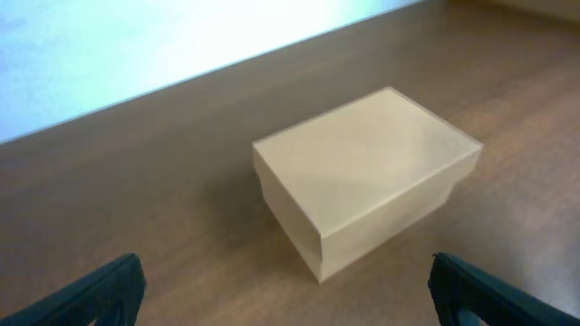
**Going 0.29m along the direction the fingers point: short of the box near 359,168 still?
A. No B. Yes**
A

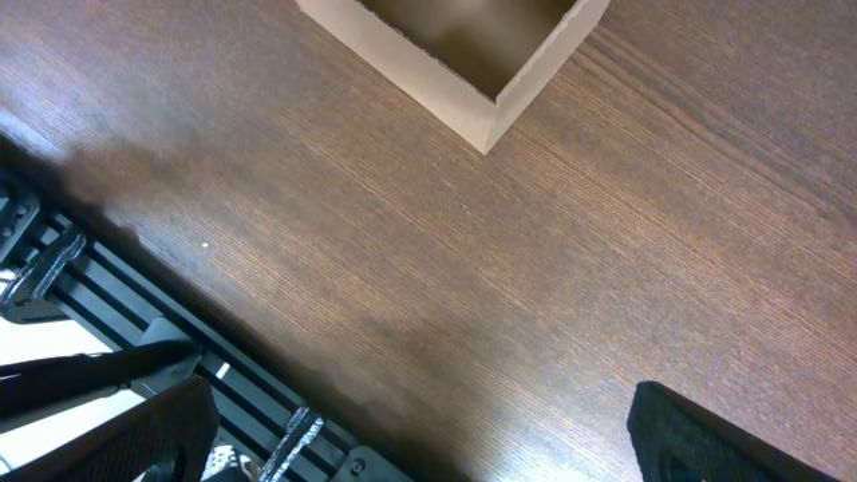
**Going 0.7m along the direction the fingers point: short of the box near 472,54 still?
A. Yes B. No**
B

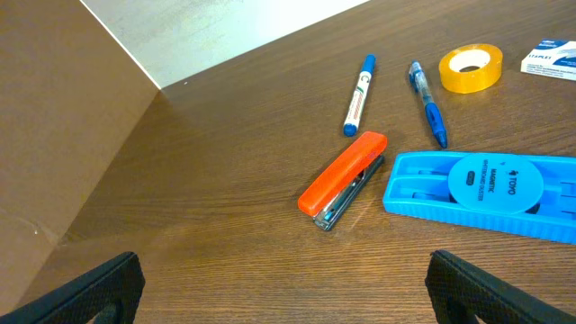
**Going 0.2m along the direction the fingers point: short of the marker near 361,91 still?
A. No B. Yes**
B

